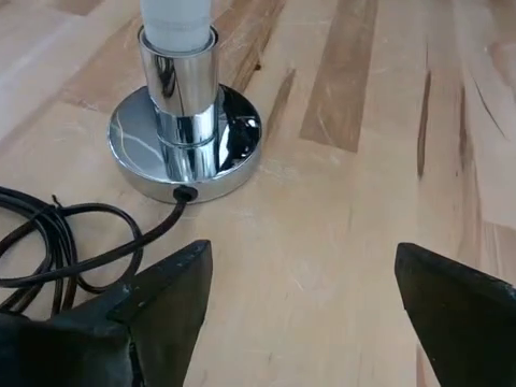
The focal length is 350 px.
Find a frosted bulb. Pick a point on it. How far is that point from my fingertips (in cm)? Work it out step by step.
Where the fingertips would meet: pixel (295, 256), depth ≈ 11.0 cm
Frosted bulb: pixel (175, 17), depth ≈ 14.9 cm
Ahead = object depth - fingertip depth = 14.9 - 11.0 = 3.9 cm
Right of the fingertips ≈ -4.8 cm
Down from the fingertips ≈ -9.5 cm
Distance = √(ahead² + right² + down²) = √(3.9² + (-4.8)² + (-9.5)²) = 11.3 cm
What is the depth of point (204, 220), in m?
0.220
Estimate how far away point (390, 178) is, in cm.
26.8
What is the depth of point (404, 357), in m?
0.186
